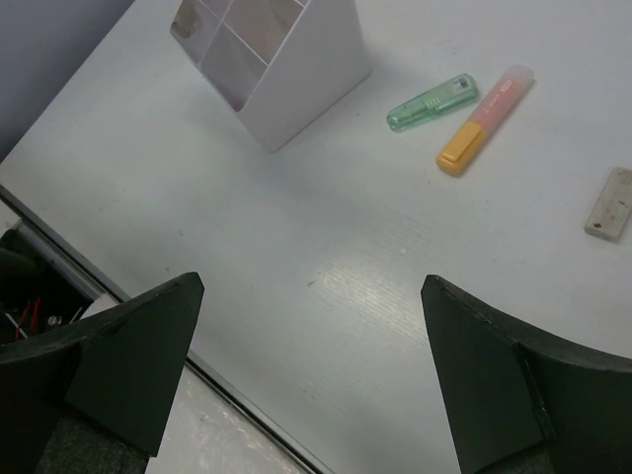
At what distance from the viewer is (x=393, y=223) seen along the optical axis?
1.101 ft

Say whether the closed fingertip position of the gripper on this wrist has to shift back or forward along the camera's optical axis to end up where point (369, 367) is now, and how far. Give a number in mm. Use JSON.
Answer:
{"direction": "forward", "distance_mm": 147}

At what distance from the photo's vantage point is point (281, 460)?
11.36 inches

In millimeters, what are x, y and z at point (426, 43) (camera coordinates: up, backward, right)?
(198, -401, 106)

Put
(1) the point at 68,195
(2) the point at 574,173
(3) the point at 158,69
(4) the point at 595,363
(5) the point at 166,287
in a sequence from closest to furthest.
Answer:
(4) the point at 595,363, (5) the point at 166,287, (2) the point at 574,173, (1) the point at 68,195, (3) the point at 158,69

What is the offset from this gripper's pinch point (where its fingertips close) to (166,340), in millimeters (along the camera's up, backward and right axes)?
(-14, 31, -43)

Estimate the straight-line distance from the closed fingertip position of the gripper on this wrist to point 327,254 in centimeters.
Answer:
19.6

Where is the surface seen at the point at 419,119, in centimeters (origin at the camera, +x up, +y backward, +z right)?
(10.8, -36.5, 8.9)

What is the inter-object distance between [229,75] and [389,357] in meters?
0.326

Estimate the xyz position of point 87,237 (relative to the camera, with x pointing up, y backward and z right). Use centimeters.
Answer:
(-0.4, -45.9, -28.3)

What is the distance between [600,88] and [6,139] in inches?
31.47

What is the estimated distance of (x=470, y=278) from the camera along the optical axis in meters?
0.297

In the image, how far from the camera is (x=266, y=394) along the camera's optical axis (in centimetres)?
31.5

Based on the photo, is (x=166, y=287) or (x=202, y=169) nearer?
(x=166, y=287)

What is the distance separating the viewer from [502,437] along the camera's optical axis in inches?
3.22

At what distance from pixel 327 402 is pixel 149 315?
8.80 inches

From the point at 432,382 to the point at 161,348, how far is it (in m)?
0.219

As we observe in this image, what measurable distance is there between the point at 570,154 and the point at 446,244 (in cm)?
12.2

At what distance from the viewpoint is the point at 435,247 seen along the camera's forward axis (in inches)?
12.42

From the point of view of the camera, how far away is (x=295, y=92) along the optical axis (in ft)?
1.195

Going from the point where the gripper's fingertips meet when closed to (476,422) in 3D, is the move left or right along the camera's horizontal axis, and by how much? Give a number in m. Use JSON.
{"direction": "right", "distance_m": 0.044}

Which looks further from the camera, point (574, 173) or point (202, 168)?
point (202, 168)

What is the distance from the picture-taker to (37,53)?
60.5cm

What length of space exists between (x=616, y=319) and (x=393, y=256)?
0.159m

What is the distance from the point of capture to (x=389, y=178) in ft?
1.161

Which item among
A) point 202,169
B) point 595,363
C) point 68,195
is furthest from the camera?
point 68,195

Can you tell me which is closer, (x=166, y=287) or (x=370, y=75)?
(x=166, y=287)
